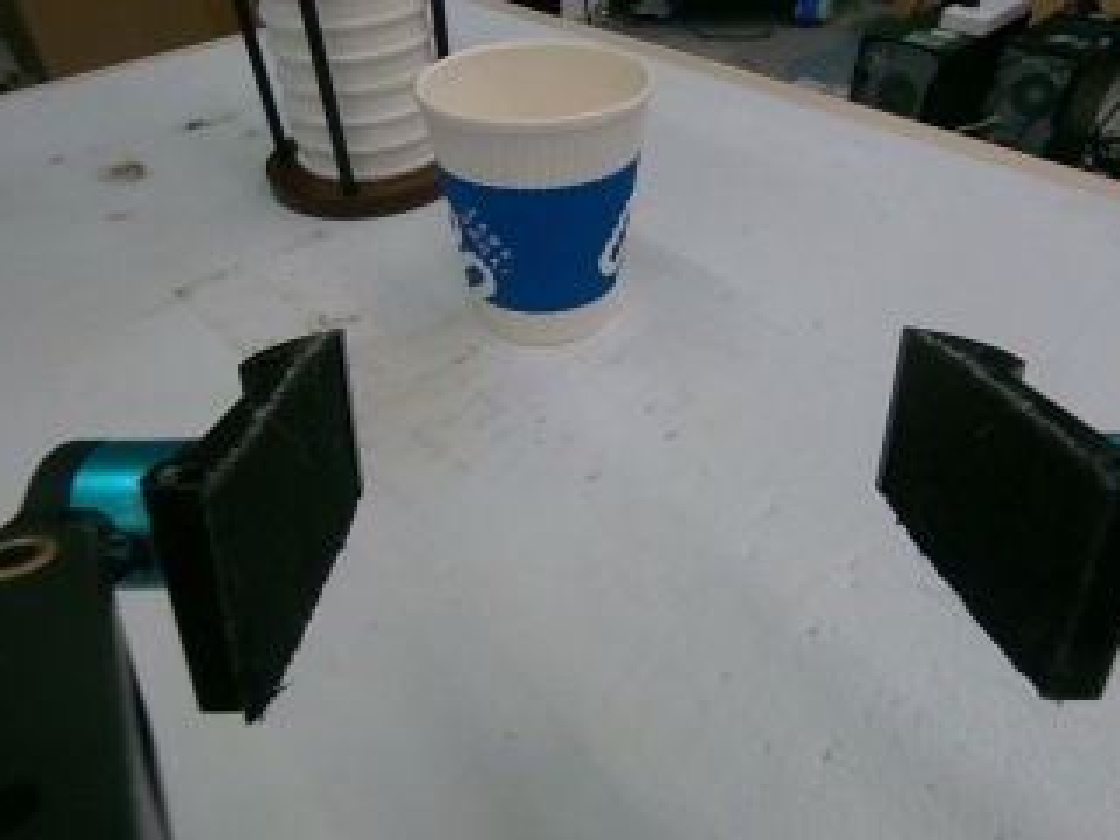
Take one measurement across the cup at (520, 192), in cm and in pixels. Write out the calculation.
Actual span ≈ 6.4 cm
Edges: (446, 192), (631, 192)
Span in the image = 631 - 446 = 185 px
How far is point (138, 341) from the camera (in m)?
0.304
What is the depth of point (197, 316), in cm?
31.7
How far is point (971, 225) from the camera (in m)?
0.353
